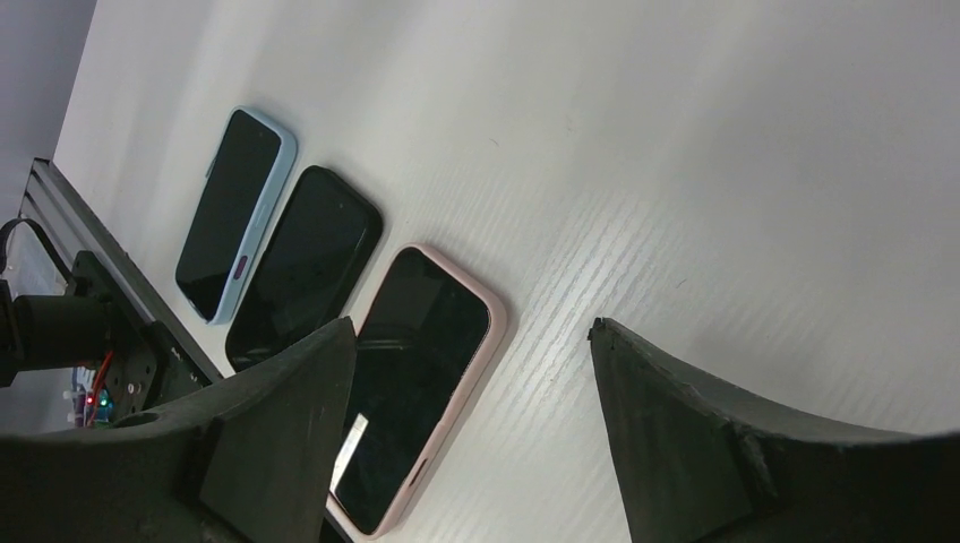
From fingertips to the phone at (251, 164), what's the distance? 25.5 centimeters.
